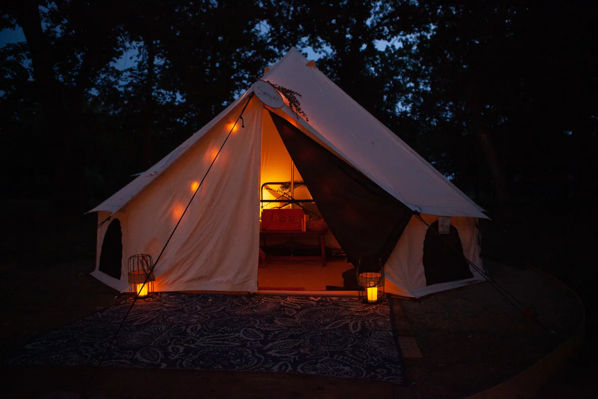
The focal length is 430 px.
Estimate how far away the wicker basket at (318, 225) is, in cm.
677.7
